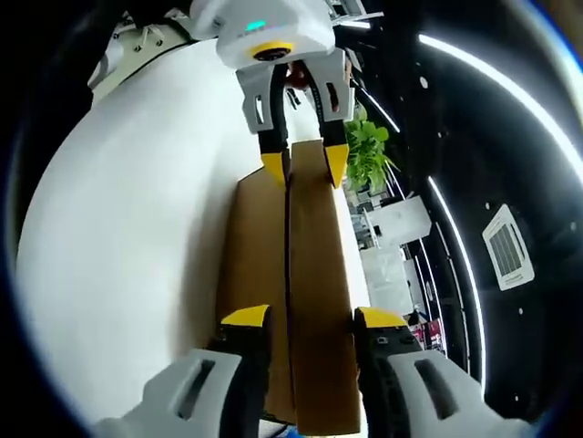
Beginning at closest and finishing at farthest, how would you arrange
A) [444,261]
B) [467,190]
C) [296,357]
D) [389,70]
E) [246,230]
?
[296,357] → [246,230] → [467,190] → [389,70] → [444,261]

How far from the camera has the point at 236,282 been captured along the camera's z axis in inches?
6.86

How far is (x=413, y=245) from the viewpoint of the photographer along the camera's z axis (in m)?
5.15

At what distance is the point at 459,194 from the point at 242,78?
417.0 cm

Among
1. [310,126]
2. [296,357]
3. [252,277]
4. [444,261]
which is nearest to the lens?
[296,357]

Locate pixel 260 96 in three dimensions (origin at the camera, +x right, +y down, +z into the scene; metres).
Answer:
(-0.039, -0.114, 0.142)

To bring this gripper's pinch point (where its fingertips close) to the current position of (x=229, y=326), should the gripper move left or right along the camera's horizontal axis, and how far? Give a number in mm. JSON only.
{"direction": "left", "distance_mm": 48}

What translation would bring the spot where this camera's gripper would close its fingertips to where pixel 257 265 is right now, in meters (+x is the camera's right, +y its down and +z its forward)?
(-0.055, -0.017, 0.044)

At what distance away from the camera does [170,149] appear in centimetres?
17.3

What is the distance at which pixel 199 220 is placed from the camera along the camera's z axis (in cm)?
19.3

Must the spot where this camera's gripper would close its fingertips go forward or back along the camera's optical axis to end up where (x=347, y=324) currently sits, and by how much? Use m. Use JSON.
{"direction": "back", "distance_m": 0.023}

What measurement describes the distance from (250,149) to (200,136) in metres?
0.13

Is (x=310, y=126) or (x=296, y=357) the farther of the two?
(x=310, y=126)

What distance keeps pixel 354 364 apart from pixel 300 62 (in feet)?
0.75

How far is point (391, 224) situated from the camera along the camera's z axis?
5233mm

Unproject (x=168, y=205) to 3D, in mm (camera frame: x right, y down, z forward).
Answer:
(-137, -18, 159)

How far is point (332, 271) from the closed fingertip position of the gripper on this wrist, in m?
0.02

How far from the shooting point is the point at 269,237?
182 millimetres

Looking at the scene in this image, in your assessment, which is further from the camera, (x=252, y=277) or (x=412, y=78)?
(x=412, y=78)

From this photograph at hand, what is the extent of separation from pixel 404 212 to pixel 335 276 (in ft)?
18.99

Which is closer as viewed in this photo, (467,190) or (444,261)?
(467,190)

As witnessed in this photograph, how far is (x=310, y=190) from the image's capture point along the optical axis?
0.591 ft

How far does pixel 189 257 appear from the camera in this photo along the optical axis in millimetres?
165

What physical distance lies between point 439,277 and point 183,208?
6129 mm

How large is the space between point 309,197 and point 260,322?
0.12 metres

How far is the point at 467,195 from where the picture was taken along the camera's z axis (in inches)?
101.44

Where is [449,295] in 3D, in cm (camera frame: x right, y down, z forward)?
(410.9, 203.0, 400.0)
